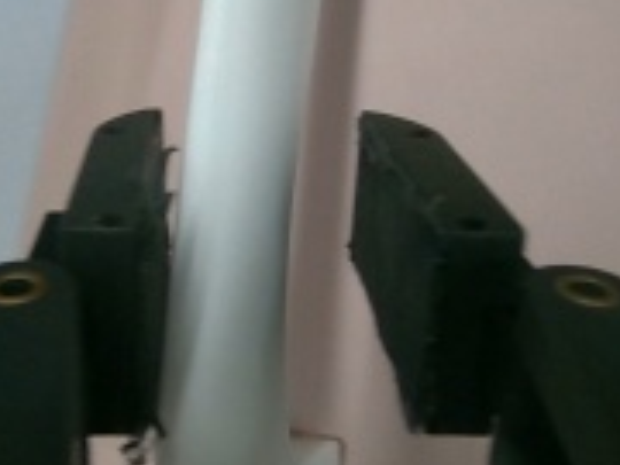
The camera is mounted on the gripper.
hey which is further back, the white handle @ x=239, y=118 or point x=545, y=22 -> point x=545, y=22
How far from point x=545, y=22 is the white handle @ x=239, y=118 in centimeters? Roughly is fine. -> 10
dist point x=521, y=325 to point x=583, y=191 in centimeters? Roughly is fine. -> 9
Check which of point x=521, y=325 and point x=390, y=136 is farther from the camera. -> point x=390, y=136
Kindly provide the distance between point x=349, y=439 and point x=390, y=136. Measure in centimeters. Roughly is fine. -> 7
What is the distance between the camera and point x=225, y=408 in centimeters? Roughly is fine. -> 9
